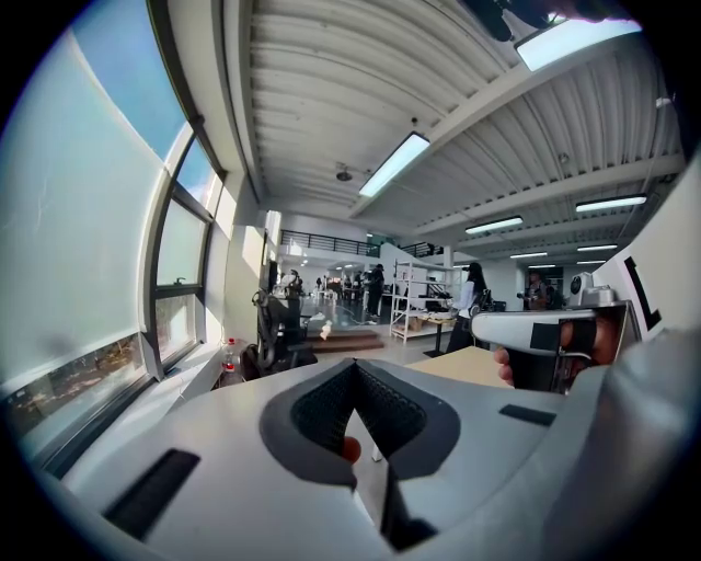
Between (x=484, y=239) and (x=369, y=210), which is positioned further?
(x=484, y=239)

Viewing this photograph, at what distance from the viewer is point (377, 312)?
448.7 cm

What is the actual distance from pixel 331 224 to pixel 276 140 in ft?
11.62

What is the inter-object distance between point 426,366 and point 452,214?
3.18m

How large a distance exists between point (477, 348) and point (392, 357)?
1.72 metres

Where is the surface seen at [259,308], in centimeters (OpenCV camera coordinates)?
(-81.0, 26.7, 133.0)

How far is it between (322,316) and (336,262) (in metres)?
1.66

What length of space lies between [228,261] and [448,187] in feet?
10.42

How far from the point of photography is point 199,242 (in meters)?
1.41

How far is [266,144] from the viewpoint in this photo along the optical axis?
1.49 metres

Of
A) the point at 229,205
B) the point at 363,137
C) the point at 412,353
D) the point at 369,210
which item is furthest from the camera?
the point at 369,210

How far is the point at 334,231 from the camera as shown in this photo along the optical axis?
5.02 metres

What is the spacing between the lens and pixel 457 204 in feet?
8.38

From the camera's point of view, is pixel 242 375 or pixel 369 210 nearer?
pixel 242 375

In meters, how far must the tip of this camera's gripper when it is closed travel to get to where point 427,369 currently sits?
1.02

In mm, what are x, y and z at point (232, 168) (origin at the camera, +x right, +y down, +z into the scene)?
(-1412, -1313, 1502)

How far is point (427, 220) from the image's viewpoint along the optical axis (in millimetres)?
3442

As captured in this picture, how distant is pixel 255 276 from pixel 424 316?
112.06 inches

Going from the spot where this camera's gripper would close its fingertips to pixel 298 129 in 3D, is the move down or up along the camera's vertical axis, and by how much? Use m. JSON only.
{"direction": "up", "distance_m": 1.596}

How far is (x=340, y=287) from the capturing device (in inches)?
190.82

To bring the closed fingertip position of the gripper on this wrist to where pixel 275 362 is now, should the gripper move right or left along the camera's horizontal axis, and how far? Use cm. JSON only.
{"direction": "left", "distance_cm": 71.1}

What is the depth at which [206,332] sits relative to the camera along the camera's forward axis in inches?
60.21

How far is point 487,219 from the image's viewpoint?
2.72 m

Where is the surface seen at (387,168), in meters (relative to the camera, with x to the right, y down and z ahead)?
(0.375, -1.154, 1.526)

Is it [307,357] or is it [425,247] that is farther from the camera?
[425,247]

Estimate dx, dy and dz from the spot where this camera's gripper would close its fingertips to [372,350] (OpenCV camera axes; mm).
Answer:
(391, 1276, 2780)

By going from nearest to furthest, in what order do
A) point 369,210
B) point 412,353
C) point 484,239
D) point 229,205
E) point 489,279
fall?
point 229,205 → point 412,353 → point 369,210 → point 484,239 → point 489,279
